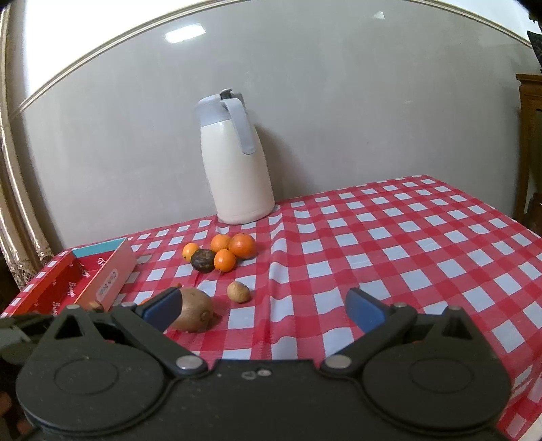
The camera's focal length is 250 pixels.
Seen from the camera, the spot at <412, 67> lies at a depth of 0.477 meters.
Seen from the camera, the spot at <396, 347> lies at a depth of 0.058 meters.
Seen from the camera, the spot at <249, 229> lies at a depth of 0.479 meters.
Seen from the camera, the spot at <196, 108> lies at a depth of 0.445 meters.
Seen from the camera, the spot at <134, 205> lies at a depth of 0.638 meters.
